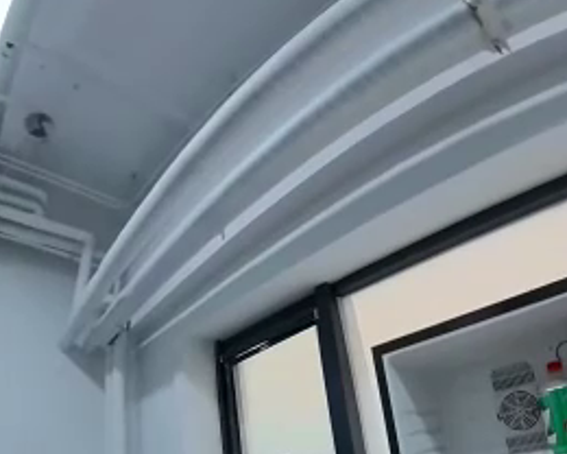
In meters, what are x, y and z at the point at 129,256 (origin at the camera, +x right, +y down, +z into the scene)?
(-0.737, 0.110, 1.562)

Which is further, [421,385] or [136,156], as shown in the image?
[136,156]

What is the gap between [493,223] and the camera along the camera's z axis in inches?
45.16

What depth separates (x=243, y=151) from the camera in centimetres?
126.5

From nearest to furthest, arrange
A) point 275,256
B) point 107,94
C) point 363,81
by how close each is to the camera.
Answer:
point 363,81, point 275,256, point 107,94

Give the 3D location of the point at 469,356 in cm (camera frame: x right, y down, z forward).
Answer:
(38.1, 24.4, 56.6)

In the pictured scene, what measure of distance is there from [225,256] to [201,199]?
0.394 meters

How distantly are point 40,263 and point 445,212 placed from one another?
2.878 meters

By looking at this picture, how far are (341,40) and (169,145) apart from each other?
2082mm

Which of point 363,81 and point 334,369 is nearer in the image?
point 363,81

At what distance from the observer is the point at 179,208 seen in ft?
4.733

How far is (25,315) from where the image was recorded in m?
2.148

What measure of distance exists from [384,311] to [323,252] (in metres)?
0.381

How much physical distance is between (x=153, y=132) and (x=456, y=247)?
228.8 centimetres

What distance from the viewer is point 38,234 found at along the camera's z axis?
2.365 metres

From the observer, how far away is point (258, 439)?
5.183 feet

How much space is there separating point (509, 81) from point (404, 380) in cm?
106.6

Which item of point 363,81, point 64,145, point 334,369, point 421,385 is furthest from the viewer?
point 64,145

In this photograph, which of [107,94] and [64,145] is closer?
[107,94]

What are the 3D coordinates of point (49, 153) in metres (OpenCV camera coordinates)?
(-1.874, -0.696, 2.557)

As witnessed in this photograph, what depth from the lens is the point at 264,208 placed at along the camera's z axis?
1.481 m

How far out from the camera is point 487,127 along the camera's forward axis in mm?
1024

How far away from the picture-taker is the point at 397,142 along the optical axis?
1.240 m
